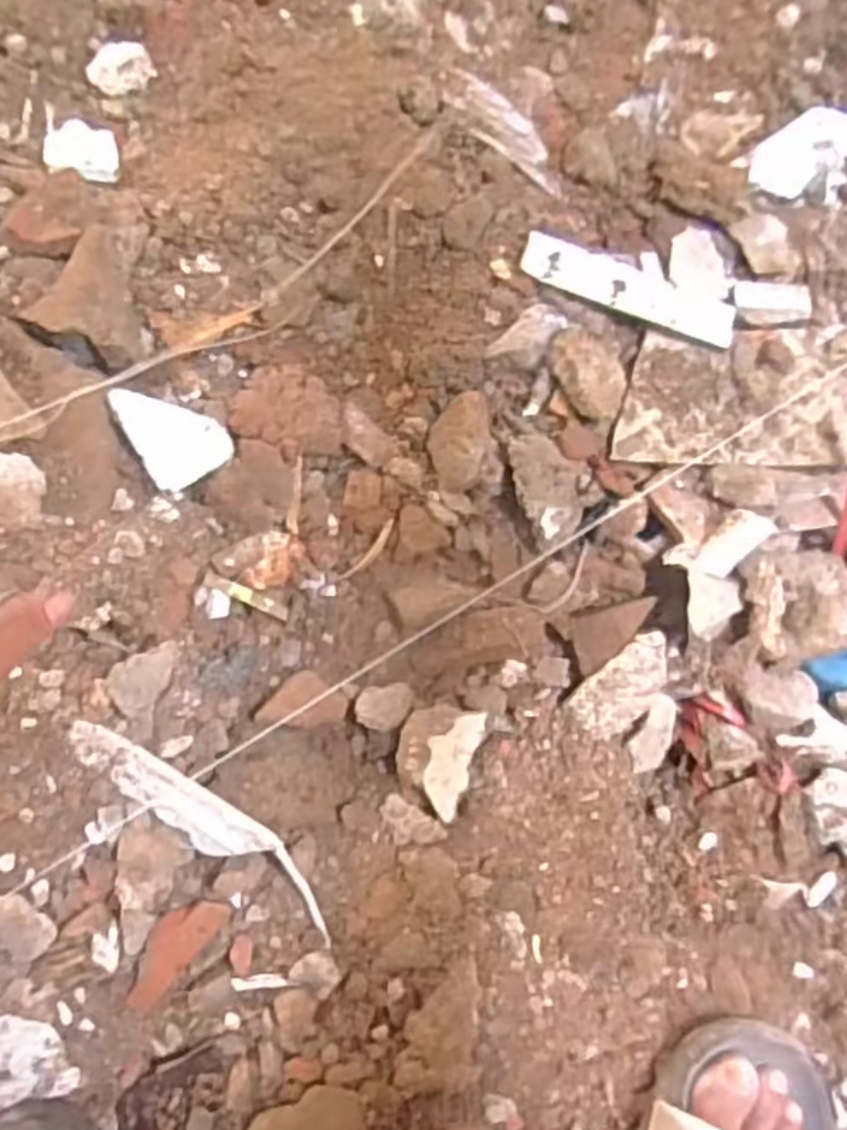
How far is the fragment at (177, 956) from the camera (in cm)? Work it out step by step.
Opposite edges: (218, 902), (130, 1009)
Actual span ≈ 7.7 cm
Apparent span = √((218 − 130)² + (1009 − 902)²) = 139 px
Focal length ≈ 850 px
Distance = focal length × actual span ÷ apparent span = 850 × 7.7 ÷ 139 = 47.1 cm
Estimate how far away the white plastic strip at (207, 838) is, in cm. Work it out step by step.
Opposite edges: (68, 733), (325, 922)
Actual span ≈ 17.2 cm
Apparent span = √((325 − 68)² + (922 − 733)²) = 319 px
Distance = focal length × actual span ÷ apparent span = 850 × 17.2 ÷ 319 = 45.8 cm
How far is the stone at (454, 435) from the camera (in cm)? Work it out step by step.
Opposite edges: (463, 392), (462, 493)
Actual span ≈ 5.9 cm
Apparent span = √((463 − 462)² + (493 − 392)²) = 101 px
Distance = focal length × actual span ÷ apparent span = 850 × 5.9 ÷ 101 = 49.7 cm
